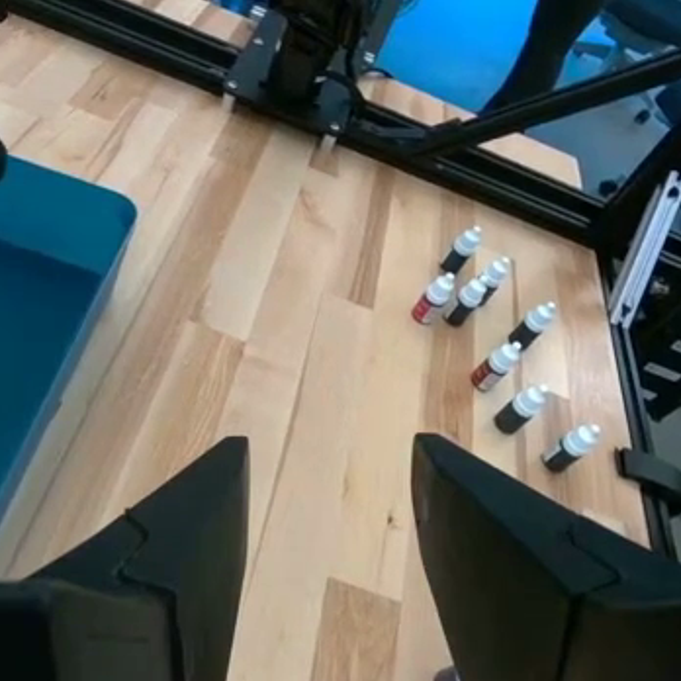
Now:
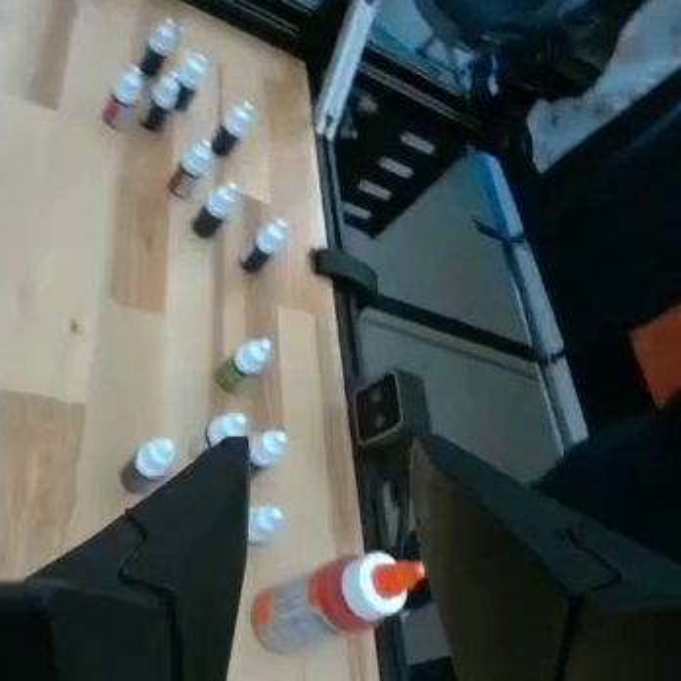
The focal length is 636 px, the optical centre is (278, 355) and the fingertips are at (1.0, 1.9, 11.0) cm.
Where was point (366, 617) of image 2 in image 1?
out of view
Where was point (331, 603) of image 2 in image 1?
out of view
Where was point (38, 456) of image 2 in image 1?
[358, 652]
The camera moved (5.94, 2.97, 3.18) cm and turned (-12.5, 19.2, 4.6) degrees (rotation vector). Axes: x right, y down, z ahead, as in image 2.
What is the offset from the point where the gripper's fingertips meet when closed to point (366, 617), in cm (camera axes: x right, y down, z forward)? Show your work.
Match in image 1: out of view, so can't triangulate
Depth by eye ≈ 28.3 cm
Right of the camera = (x − centre x) × depth / focal length = (366 − 278) × 28.3 / 636 = 3.9 cm
Down from the camera = (y − centre y) × depth / focal length = (617 − 355) × 28.3 / 636 = 11.7 cm
Offset = (right, down, depth) − fingertips = (3.9, 11.7, 28.3) − (1.0, 1.9, 11.0) = (2.9, 9.8, 17.3) cm
Is that point where the fingertips would close? no
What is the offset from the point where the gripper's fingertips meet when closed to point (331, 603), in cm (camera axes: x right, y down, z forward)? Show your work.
Match in image 1: out of view, so can't triangulate
Depth by eye ≈ 29.3 cm
Right of the camera = (x − centre x) × depth / focal length = (331 − 278) × 29.3 / 636 = 2.4 cm
Down from the camera = (y − centre y) × depth / focal length = (603 − 355) × 29.3 / 636 = 11.4 cm
Offset = (right, down, depth) − fingertips = (2.4, 11.4, 29.3) − (1.0, 1.9, 11.0) = (1.4, 9.5, 18.3) cm
Is that point where the fingertips would close? no
